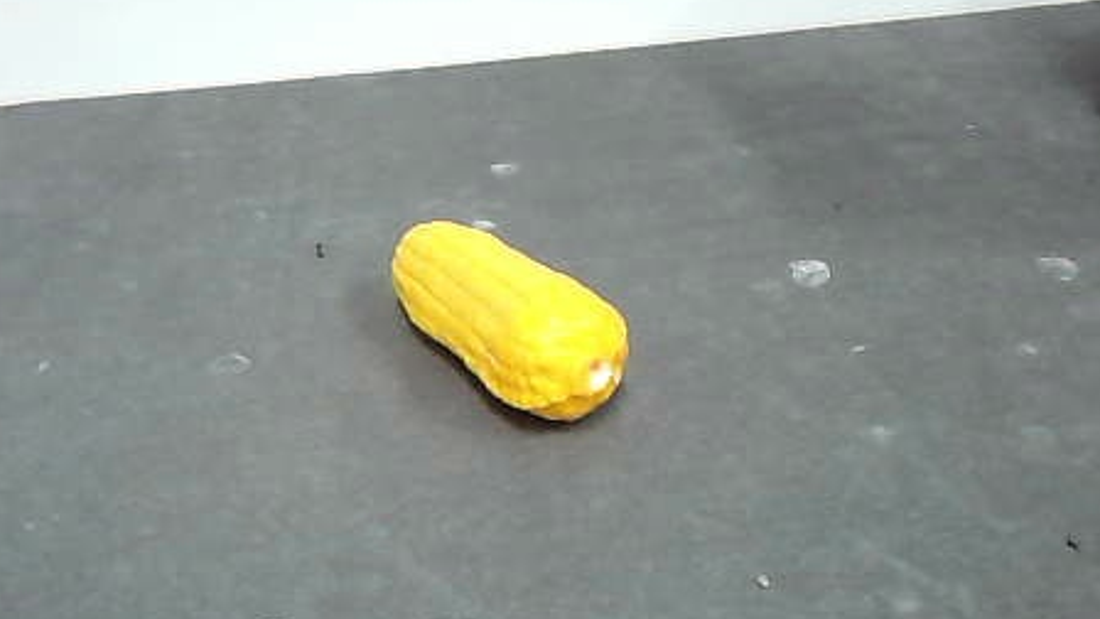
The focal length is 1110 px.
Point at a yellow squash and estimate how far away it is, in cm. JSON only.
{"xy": [543, 342], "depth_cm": 35.0}
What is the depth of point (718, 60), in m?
0.687
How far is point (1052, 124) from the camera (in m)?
0.553
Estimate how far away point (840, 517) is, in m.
0.321
